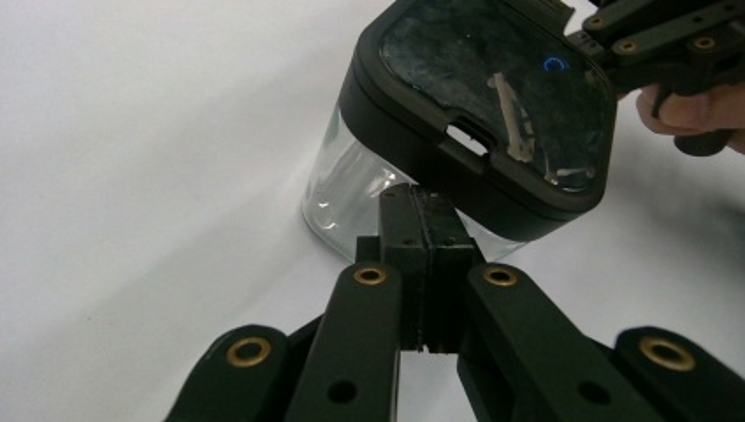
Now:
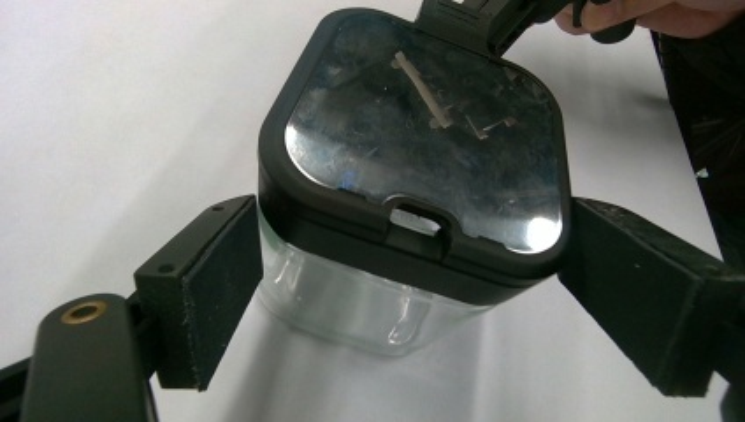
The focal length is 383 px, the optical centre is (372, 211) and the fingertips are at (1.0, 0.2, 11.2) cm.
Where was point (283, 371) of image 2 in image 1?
[294, 272]
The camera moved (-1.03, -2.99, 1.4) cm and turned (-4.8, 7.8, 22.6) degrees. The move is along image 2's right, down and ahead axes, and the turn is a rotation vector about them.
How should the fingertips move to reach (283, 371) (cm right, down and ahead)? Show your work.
Match in image 1: (294, 272)
Lens distortion: small
Without the rotation = (294, 272) rotated by (4.8, -7.8, -22.6) degrees = (265, 278)
Disparity in y = 278 - 371 = -93 px
Pixels from centre = 278 - 211 = 67 px
Depth = (focal length · move down - pixels from centre · move ahead) / disparity = (383 · (-2.99) - 67 · 1.4) / (-93) = (-1145.17 - 93.8) / (-93) = -1238.97 / (-93) = 13.3 cm
Right of the camera = (x - centre x) · depth / focal length = (283 - 372) · 13.3 / 383 = -3.1 cm
Down from the camera = (y - centre y) · depth / focal length = (371 - 211) · 13.3 / 383 = 5.6 cm
From the fingertips = (right, down, depth) - fingertips = (-3.1, 5.6, 13.3) - (1.0, 0.2, 11.2) = (-4.1, 5.4, 2.1) cm
Would closing now pinch that exact spot? no
